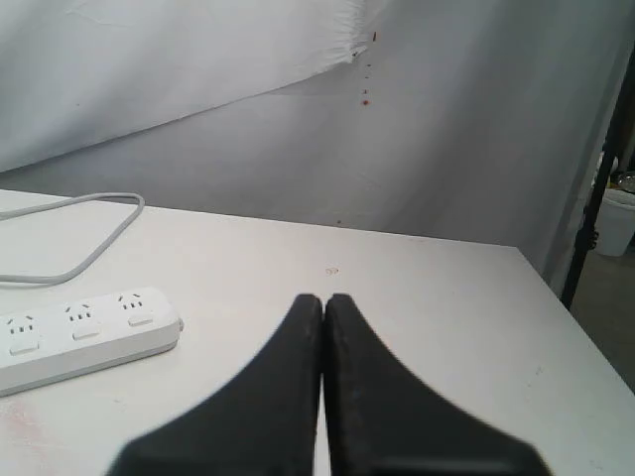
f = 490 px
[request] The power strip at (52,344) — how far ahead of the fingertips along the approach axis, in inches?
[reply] About 8.6 in, forward only.
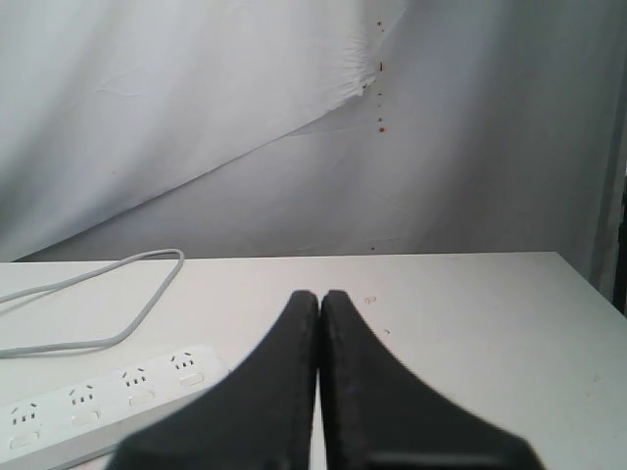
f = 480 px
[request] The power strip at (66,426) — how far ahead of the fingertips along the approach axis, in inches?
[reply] About 7.5 in, forward only.
